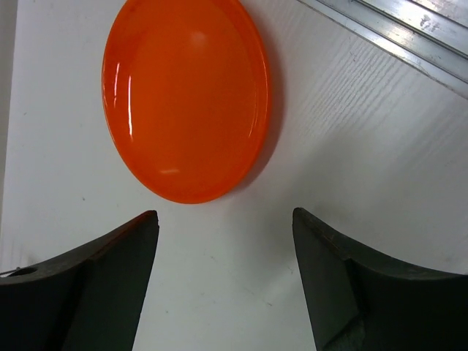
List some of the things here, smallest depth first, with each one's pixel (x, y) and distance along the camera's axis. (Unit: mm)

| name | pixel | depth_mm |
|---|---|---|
| silver metal rail | [434, 43] | 134 |
| orange plate | [186, 83] | 201 |

